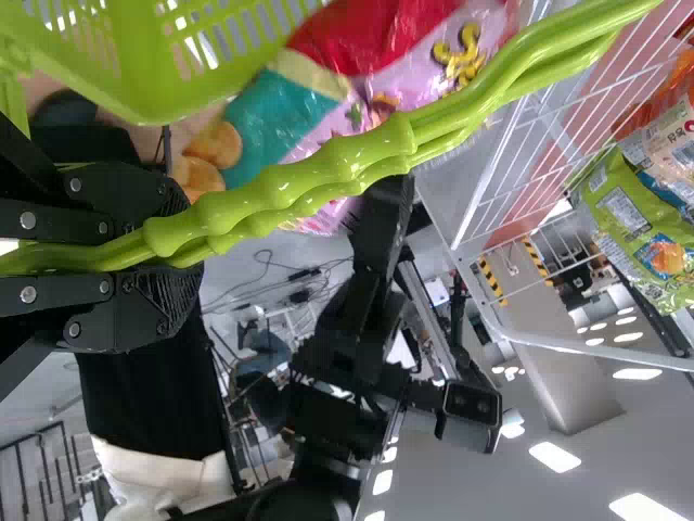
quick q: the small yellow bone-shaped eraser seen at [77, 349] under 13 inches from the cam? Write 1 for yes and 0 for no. can't see any small yellow bone-shaped eraser
depth from camera for the spot at [334, 166]
No need to be exact. Say it as you would aloud. five inches
Give the pixel coordinates of any green handles. [313, 179]
